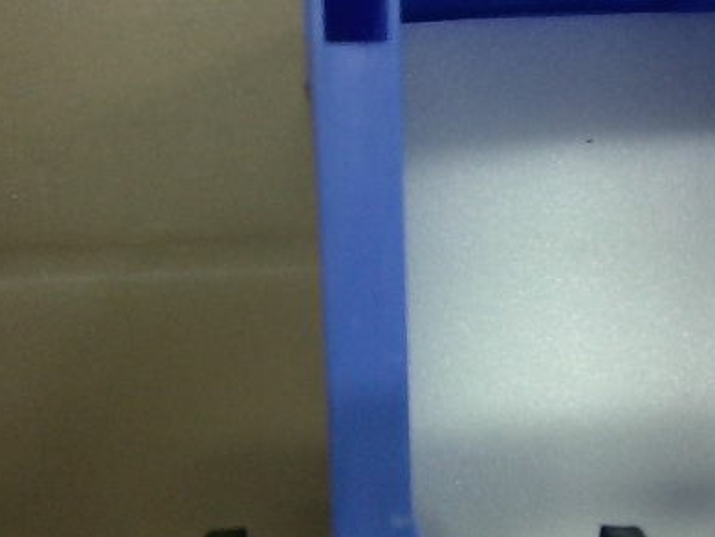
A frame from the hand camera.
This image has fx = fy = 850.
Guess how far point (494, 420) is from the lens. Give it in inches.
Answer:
9.5 in
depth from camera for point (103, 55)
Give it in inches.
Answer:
9.2 in
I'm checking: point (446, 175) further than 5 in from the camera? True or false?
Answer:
True
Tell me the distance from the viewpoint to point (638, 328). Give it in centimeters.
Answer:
23.9 cm
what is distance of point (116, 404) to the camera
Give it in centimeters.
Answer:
25.3 cm
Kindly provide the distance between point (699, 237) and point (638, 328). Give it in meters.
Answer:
0.030 m
